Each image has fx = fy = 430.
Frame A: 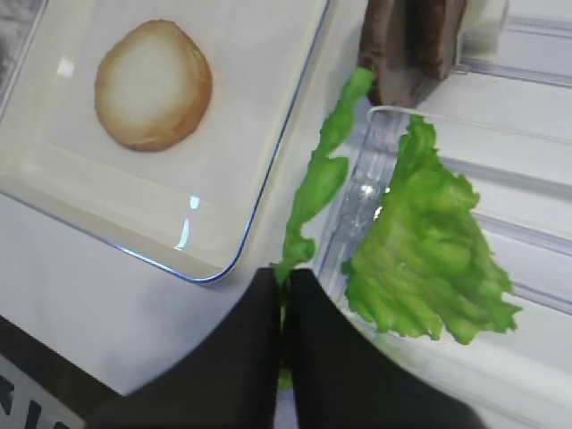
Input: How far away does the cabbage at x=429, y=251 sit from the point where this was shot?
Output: 6.8 inches
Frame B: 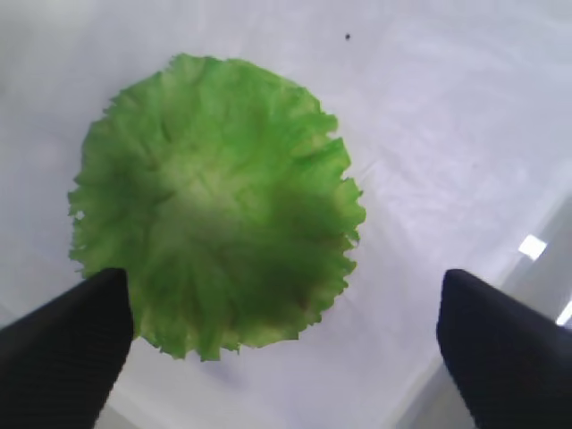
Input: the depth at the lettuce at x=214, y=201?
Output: 6.7 inches
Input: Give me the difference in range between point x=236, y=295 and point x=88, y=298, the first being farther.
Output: 2.7 inches
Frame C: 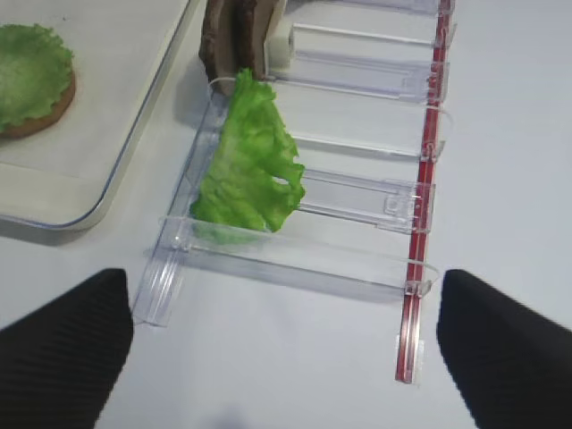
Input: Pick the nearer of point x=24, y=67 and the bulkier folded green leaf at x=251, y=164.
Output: The bulkier folded green leaf at x=251, y=164
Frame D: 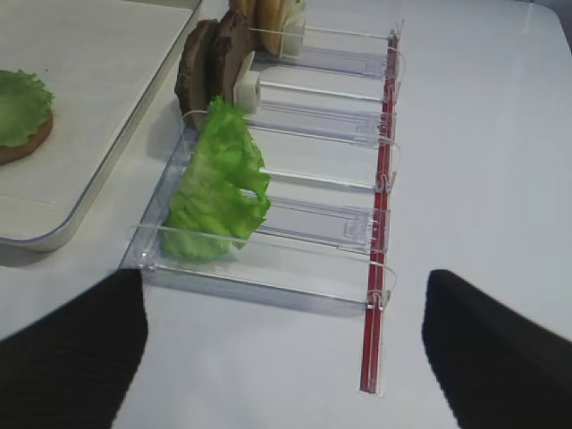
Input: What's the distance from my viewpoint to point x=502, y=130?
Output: 16.6 inches
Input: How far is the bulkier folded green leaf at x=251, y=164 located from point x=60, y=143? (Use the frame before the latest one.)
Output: 7.3 inches
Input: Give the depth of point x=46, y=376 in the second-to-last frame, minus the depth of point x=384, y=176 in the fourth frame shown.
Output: -11.7 inches
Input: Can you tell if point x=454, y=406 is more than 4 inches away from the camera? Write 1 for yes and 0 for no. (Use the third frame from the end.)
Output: 1
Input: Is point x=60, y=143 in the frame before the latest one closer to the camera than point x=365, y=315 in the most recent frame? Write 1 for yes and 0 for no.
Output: 0
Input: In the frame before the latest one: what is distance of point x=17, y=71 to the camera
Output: 14.4 inches
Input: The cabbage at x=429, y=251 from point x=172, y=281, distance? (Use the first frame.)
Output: 7.5 inches
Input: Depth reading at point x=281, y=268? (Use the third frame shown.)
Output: 12.1 inches
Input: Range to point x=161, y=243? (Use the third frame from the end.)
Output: 6.7 inches
